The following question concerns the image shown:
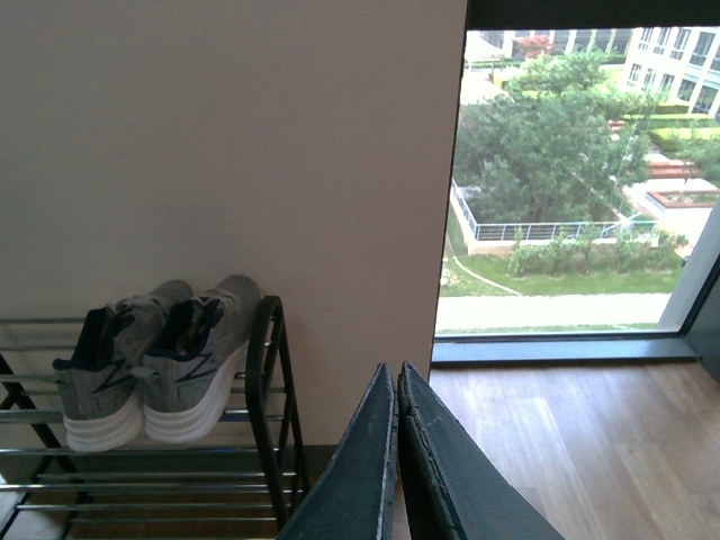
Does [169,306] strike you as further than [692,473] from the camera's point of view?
No

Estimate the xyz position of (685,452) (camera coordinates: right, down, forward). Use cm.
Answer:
(76.4, 41.7, 104.3)

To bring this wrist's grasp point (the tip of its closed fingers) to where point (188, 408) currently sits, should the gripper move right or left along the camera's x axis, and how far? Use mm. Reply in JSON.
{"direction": "left", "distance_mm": 189}

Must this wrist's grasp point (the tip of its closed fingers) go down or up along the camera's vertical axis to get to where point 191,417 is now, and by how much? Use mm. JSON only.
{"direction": "down", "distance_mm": 129}

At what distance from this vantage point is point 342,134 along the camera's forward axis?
54.1 centimetres

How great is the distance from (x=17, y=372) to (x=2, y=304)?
0.15 meters

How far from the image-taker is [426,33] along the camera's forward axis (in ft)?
1.57

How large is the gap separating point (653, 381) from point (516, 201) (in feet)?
2.18

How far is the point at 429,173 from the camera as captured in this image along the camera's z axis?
1.873 ft

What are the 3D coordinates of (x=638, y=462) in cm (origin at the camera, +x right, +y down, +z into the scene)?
(64.1, 43.3, 102.3)

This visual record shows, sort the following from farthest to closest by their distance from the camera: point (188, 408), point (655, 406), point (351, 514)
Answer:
point (655, 406) → point (188, 408) → point (351, 514)

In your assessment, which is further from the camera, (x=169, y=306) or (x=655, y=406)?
(x=655, y=406)

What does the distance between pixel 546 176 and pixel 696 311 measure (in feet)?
2.17

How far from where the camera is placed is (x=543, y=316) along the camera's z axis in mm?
1282

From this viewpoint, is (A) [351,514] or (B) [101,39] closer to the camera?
(A) [351,514]

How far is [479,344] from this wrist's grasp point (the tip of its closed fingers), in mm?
1261

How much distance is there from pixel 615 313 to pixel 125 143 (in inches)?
50.88

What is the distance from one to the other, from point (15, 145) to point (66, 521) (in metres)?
0.74

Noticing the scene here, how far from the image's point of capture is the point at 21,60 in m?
0.49

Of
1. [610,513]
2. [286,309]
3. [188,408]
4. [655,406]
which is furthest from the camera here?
[655,406]

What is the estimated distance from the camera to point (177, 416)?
466mm

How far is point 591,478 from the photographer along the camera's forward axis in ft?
3.24

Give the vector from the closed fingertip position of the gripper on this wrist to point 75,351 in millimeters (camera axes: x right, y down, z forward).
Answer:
(-297, 55, 351)

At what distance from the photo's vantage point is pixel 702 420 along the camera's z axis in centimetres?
112.2

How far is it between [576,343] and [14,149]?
4.427 ft

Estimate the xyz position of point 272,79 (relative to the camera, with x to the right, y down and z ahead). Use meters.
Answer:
(-0.099, -0.222, 0.505)

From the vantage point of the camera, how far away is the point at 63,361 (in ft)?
1.46
